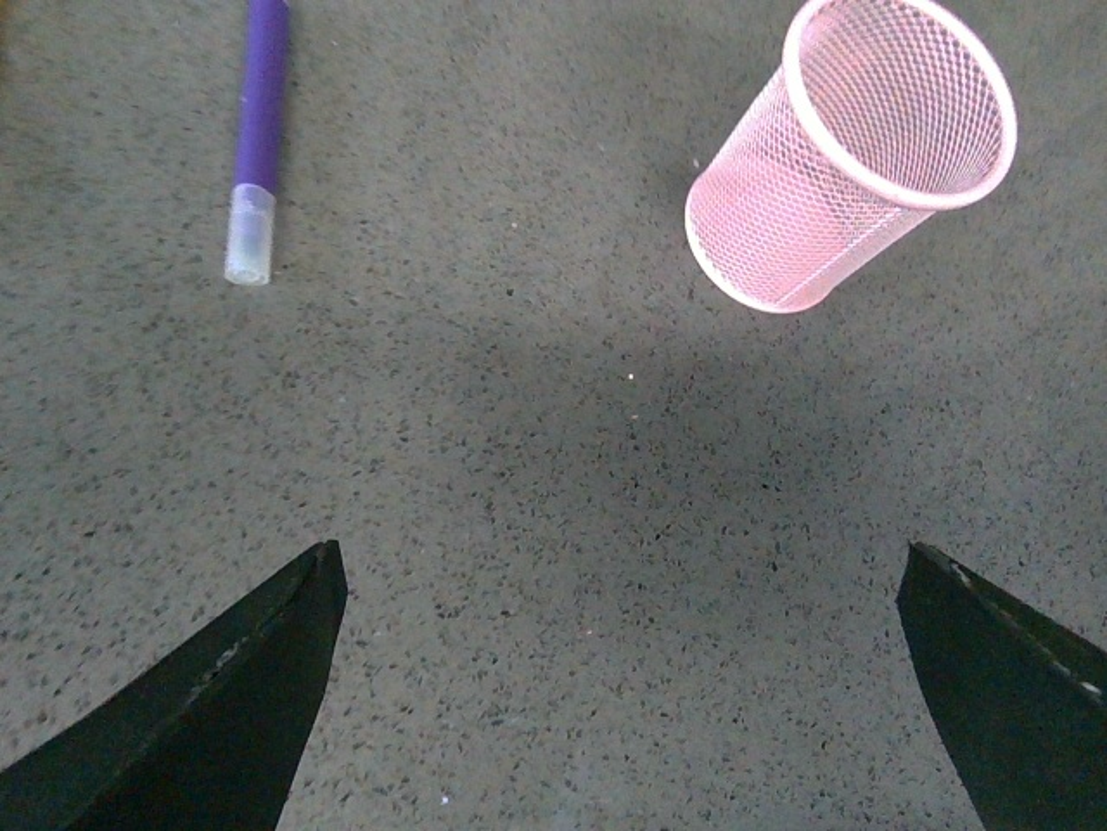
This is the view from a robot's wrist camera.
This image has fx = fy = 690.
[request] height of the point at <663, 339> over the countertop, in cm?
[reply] approximately 0.0 centimeters
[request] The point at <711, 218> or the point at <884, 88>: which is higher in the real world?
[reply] the point at <884, 88>
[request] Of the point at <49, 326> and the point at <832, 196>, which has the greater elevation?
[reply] the point at <832, 196>
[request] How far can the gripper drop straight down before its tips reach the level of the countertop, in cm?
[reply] approximately 15.0 centimeters
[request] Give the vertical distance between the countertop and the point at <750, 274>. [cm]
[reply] approximately 1.9 centimeters
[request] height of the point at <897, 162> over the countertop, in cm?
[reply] approximately 5.2 centimeters
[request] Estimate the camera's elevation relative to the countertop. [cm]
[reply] approximately 24.9 centimeters
